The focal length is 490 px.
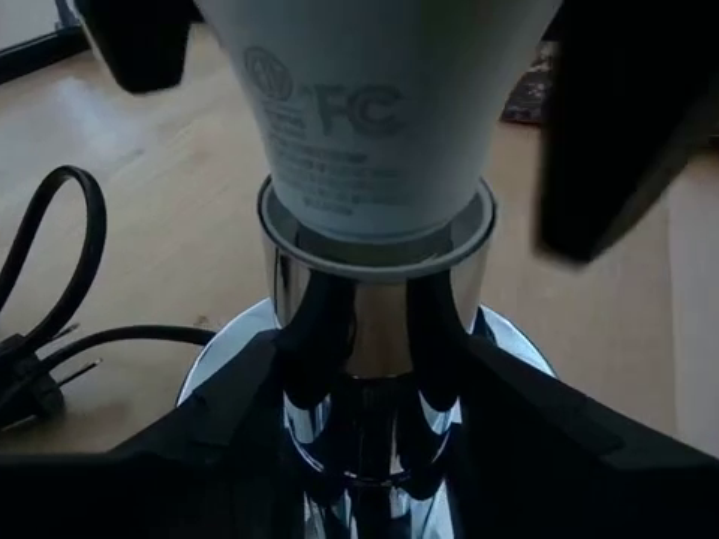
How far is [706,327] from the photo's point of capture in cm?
16.3

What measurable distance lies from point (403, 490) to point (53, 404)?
0.111m

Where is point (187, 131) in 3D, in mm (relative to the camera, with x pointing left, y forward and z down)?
(107, 294, -86)

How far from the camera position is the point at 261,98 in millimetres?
61

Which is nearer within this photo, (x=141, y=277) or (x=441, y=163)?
(x=441, y=163)

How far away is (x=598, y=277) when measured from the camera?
0.593 feet

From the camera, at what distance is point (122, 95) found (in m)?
0.350

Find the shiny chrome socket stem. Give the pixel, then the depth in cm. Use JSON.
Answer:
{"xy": [363, 321], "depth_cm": 8.0}

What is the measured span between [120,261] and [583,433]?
18.6cm

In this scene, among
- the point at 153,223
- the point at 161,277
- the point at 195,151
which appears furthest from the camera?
the point at 195,151

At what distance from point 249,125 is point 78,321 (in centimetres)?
16.9

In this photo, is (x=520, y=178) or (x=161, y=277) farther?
(x=520, y=178)

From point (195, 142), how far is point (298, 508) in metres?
0.237

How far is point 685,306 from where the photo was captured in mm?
170

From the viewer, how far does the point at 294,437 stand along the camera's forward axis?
0.322 ft

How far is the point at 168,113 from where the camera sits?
31.7 centimetres

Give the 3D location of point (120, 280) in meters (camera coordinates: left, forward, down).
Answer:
(0.096, 0.187, 0.004)

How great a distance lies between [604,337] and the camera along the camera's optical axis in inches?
6.30
